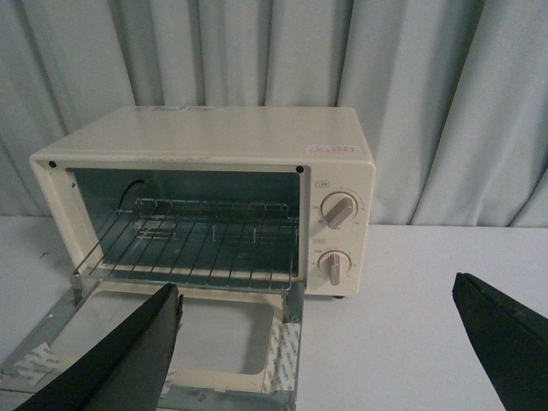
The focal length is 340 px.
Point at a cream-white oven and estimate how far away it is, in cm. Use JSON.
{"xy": [236, 205], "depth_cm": 55.6}
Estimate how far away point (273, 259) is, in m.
0.467
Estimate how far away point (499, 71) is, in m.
0.435
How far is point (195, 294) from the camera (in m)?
0.448
